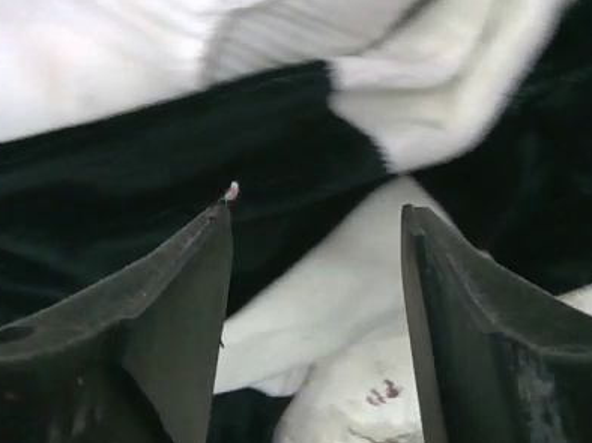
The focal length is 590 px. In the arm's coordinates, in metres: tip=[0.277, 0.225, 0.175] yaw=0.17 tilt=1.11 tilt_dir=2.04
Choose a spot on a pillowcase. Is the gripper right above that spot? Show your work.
Pillowcase: at (128, 185)
Going straight down, the gripper lands at: (502, 225)
Offset right in the picture ≈ -0.075 m
Offset up in the picture ≈ 0.013 m
Picture right, in the arm's axes = (cos(yaw), sin(yaw)) = (cos(0.17), sin(0.17)) = (0.986, 0.169)
Picture up, in the arm's axes = (-sin(yaw), cos(yaw)) = (-0.169, 0.986)
Move = offset right · picture right + offset up · picture up = -0.075 · (0.986, 0.169) + 0.013 · (-0.169, 0.986) = (-0.076, 0.000) m
Target = tip + move = (0.277, 0.225) + (-0.076, 0.000) = (0.201, 0.225) m
Length of the move = √((-0.076)² + 0.000²) = 0.076 m
Lined up (within 0.02 m)? 0.076 ≥ 0.02, so no
